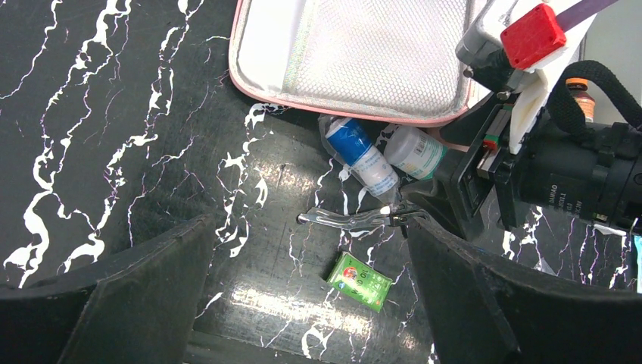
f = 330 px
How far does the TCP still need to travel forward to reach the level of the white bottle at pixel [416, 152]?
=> 0.145 meters
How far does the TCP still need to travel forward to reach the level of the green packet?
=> 0.047 meters
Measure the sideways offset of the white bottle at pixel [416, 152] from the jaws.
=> right: 0.100 meters
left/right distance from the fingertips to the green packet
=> right: 0.041 meters
